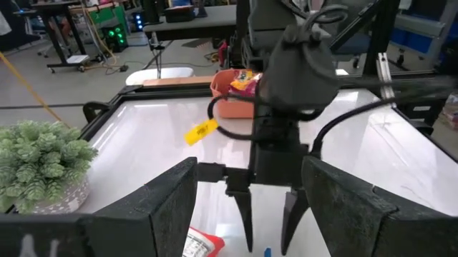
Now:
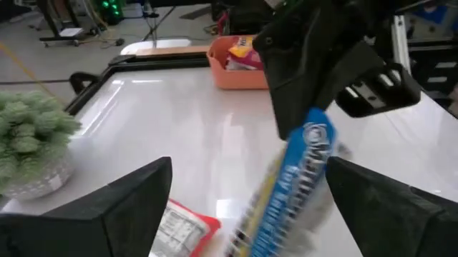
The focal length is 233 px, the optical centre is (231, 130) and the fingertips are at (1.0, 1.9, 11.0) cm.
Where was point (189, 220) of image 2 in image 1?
[197, 239]
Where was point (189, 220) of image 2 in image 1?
[196, 239]
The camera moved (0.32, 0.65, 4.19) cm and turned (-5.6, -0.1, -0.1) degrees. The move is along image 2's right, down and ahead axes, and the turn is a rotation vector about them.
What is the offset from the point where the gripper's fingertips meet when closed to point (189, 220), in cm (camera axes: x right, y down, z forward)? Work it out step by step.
Same point in image 1: (196, 239)
Lens distortion: small
With the camera's turn undone = (196, 239) rotated by (5.6, 0.1, 0.1) degrees = (198, 212)
Disparity in x = 198 − 189 = 9 px, too small to triangulate
Estimated depth ≈ 25.0 cm
Right of the camera = (x − centre x) × depth ÷ focal length = (189 − 231) × 25.0 ÷ 233 = -4.5 cm
Down from the camera = (y − centre y) × depth ÷ focal length = (220 − 130) × 25.0 ÷ 233 = 9.7 cm
From the fingertips = (right, down, depth) − fingertips = (-4.5, 9.7, 25.0) − (1.0, 1.9, 11.0) = (-5.5, 7.8, 14.0) cm
Between the fingers? no
